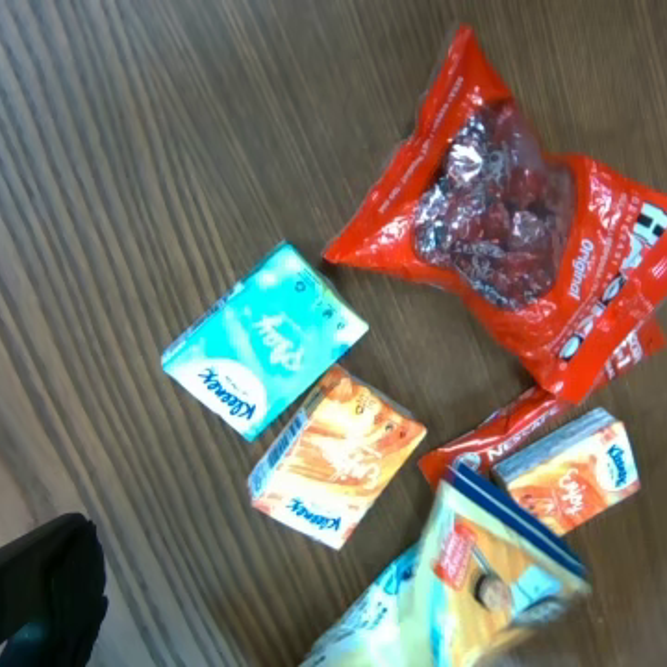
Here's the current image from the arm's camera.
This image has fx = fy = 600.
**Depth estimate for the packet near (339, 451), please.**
Approx. 27.6 centimetres

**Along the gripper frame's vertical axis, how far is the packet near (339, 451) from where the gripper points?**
Down 9.7 centimetres

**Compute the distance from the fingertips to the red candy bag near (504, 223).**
Approx. 19.3 centimetres

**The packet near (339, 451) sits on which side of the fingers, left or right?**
Left

